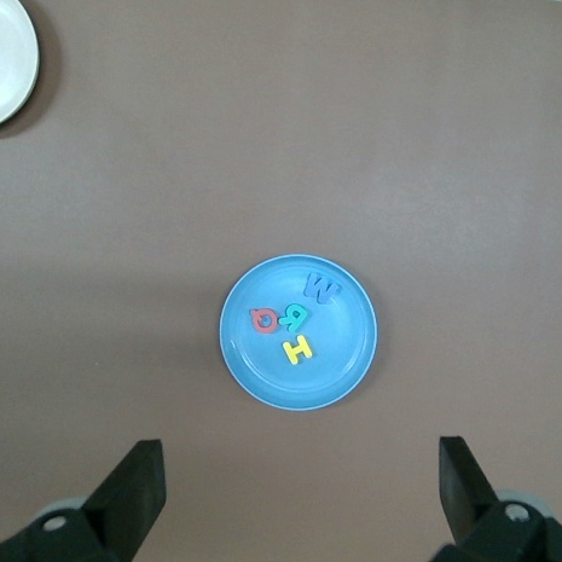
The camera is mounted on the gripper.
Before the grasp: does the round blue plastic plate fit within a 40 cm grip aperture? Yes
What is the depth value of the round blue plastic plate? 60.2 cm
